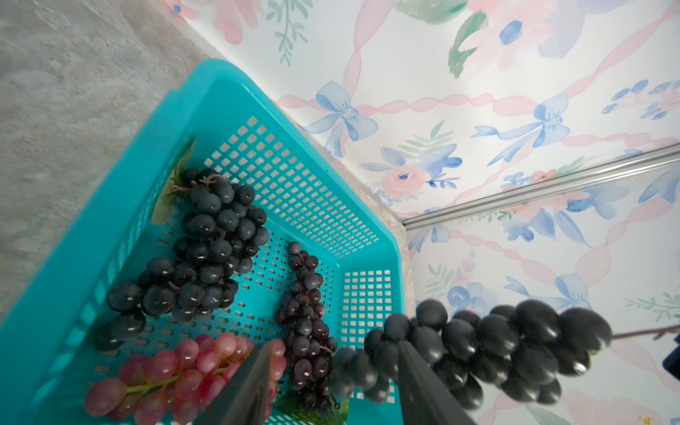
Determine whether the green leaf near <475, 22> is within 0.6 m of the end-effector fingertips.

Yes.

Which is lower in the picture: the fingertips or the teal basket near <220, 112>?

The fingertips.

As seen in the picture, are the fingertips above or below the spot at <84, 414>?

Above.

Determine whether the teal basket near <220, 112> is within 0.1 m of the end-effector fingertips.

No.

